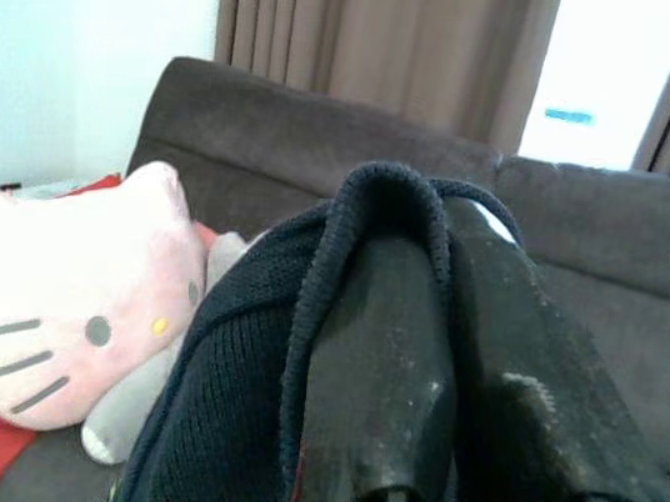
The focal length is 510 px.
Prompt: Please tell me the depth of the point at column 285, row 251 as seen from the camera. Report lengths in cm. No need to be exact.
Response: 9 centimeters from the camera.

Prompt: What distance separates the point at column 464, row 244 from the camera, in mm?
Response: Somewhere near 73 millimeters.

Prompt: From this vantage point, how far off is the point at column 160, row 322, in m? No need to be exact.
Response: Maybe 0.78 meters.

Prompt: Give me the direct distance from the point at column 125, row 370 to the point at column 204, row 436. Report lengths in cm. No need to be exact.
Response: That's roughly 71 centimeters.

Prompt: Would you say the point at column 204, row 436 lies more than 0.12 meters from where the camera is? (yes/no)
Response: no

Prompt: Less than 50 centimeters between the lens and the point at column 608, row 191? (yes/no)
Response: no

